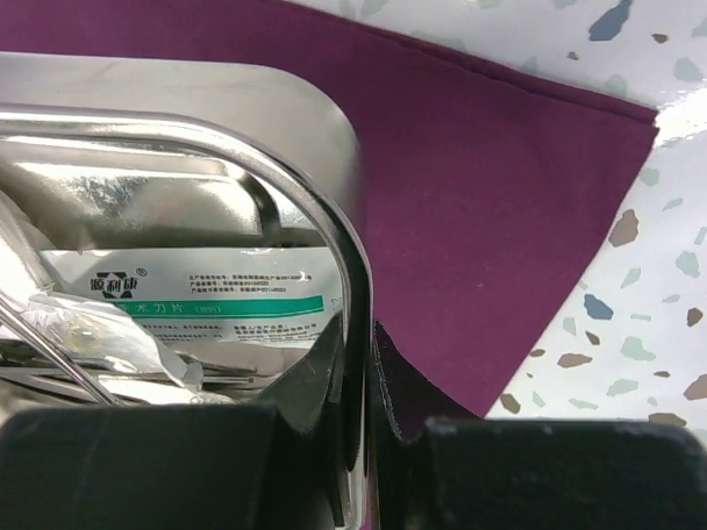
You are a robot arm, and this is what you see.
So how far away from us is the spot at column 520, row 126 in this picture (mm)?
236 mm
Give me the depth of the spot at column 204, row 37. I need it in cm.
27.1 cm
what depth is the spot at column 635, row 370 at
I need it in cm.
28.4 cm
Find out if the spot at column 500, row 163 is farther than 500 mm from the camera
No
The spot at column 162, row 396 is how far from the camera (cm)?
16.8 cm
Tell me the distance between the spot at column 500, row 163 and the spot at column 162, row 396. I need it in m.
0.201 m
